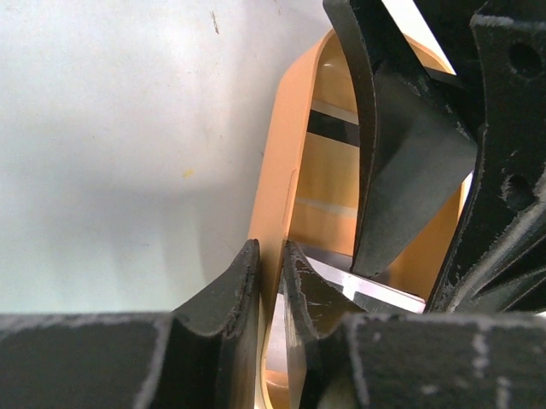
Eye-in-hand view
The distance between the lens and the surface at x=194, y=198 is 7 in.
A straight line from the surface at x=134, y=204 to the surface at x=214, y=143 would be 2 in long.
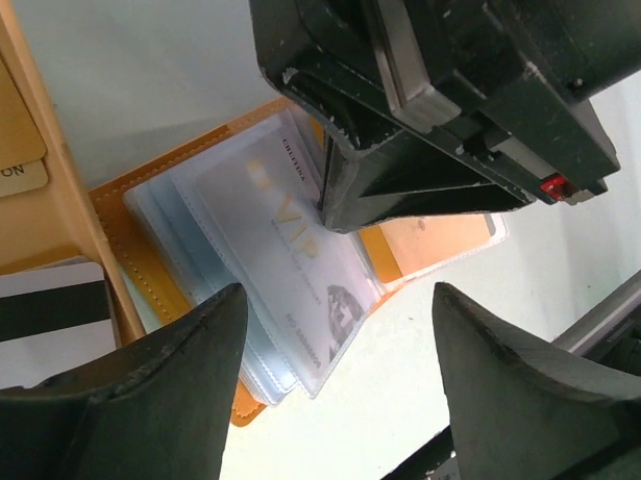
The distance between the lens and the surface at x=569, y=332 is 11 in.
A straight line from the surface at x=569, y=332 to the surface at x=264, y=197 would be 9 in long.
